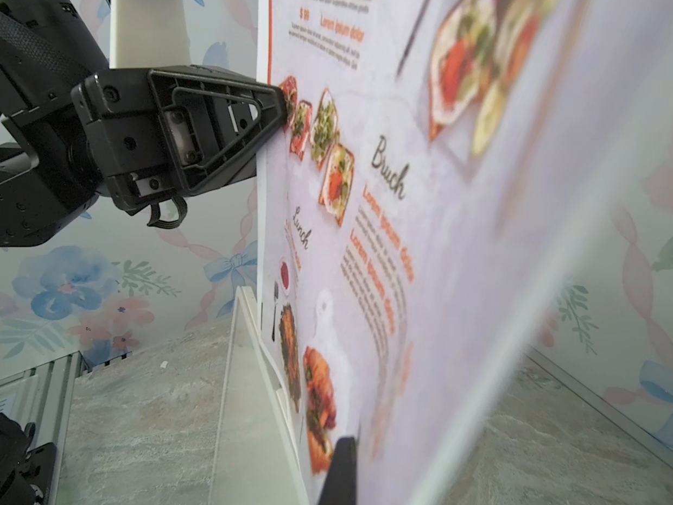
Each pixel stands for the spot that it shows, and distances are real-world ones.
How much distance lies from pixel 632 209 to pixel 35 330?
99.8cm

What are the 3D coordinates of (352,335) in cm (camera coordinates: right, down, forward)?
(0.6, 2.7, 12.6)

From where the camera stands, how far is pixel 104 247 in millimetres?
723

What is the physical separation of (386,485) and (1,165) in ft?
1.078

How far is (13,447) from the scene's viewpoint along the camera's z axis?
48.2cm

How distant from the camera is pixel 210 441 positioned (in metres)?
0.568

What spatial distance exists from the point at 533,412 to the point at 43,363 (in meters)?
0.891

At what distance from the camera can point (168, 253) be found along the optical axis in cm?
77.7

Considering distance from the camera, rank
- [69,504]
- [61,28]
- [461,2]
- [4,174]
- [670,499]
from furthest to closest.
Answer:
[69,504], [670,499], [4,174], [61,28], [461,2]

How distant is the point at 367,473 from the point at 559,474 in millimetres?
517

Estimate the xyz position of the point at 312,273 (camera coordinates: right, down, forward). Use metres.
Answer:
(-0.010, 0.009, 0.161)

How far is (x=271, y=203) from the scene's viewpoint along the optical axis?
217mm

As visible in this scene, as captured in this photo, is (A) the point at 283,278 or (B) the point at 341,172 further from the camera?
(A) the point at 283,278

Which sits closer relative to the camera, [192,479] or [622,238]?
[622,238]

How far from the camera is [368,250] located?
0.388ft

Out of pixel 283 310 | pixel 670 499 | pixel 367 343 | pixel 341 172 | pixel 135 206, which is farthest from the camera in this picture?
pixel 670 499

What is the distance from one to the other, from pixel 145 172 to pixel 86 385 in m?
0.645

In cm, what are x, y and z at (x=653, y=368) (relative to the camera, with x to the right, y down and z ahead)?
(43.3, 14.7, 45.8)

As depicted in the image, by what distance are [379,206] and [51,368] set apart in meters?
0.868

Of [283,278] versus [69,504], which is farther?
[69,504]

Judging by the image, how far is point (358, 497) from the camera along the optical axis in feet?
0.237

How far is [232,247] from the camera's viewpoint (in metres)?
0.830

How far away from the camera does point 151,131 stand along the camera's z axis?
217mm
